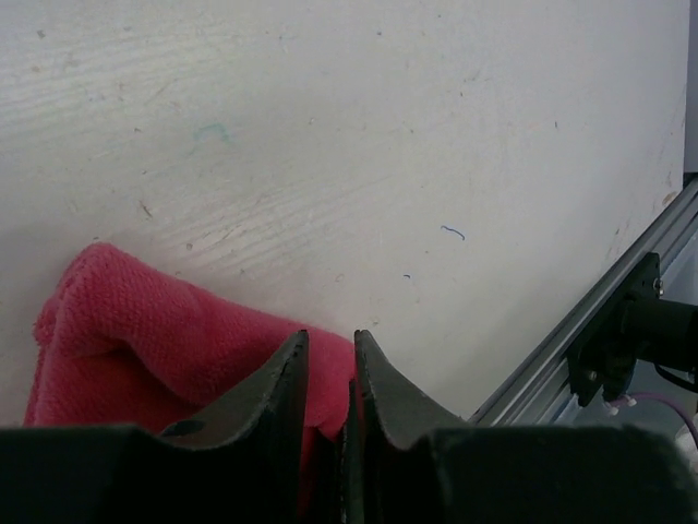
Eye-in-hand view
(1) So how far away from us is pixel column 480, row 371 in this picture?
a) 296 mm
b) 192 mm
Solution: a)
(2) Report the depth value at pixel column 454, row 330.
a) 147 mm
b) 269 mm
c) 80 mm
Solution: b)
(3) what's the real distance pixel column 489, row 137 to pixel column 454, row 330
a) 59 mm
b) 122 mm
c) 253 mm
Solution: b)
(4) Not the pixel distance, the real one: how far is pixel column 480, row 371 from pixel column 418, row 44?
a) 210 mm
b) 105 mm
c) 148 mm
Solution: a)
